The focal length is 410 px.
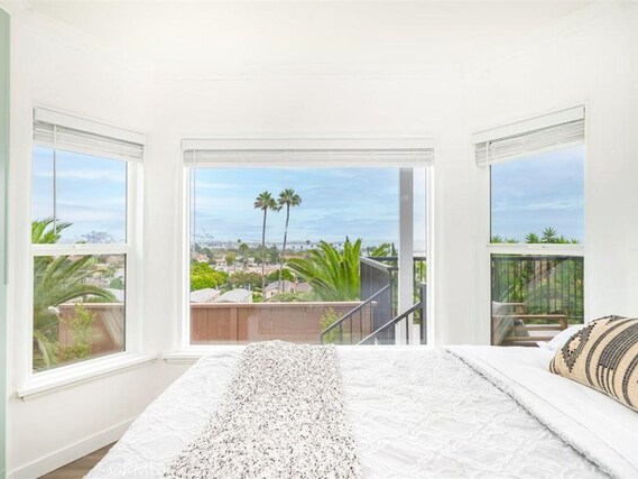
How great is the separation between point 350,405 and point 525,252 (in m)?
1.87

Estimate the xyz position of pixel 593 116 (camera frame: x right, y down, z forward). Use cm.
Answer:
(150, -67, 227)

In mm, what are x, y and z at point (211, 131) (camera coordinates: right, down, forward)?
(-756, -755, 2826)

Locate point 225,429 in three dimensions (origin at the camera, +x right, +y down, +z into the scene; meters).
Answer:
(-0.25, 0.51, 1.09)

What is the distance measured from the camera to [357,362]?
183 centimetres

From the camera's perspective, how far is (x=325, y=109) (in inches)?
112

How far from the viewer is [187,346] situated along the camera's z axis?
2905mm

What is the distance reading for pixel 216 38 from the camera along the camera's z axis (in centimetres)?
243

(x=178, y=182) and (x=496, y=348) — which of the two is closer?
(x=496, y=348)

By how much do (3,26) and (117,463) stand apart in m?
1.99

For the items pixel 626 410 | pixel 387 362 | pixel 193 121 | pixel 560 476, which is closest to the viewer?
pixel 560 476

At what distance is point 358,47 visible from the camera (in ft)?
8.38

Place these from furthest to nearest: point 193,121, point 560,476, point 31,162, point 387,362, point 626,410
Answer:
point 193,121
point 31,162
point 387,362
point 626,410
point 560,476

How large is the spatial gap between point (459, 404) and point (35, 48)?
2732 mm

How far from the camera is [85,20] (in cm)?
226

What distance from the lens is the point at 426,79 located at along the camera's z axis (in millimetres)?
2869

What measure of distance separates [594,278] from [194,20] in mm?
2613

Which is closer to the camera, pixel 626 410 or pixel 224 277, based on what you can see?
pixel 626 410

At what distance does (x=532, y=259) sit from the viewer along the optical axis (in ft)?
8.75

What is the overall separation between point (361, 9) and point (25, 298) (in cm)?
242

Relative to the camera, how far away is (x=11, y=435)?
210 cm

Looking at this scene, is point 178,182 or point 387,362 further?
point 178,182

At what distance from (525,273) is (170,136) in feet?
8.44
